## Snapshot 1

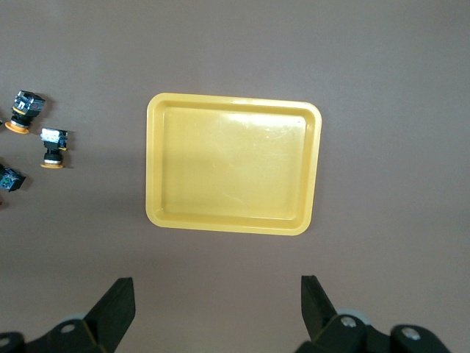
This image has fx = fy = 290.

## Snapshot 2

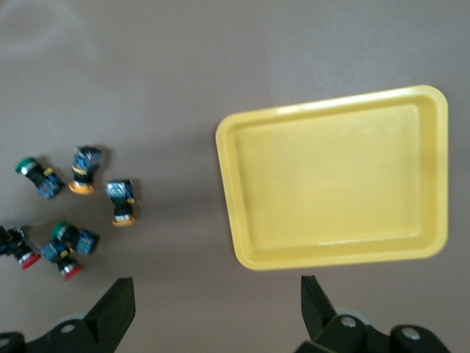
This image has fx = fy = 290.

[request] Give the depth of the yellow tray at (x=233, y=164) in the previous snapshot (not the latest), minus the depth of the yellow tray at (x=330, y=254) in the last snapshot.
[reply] 110 millimeters.
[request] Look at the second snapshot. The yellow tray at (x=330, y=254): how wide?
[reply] 333 millimeters.
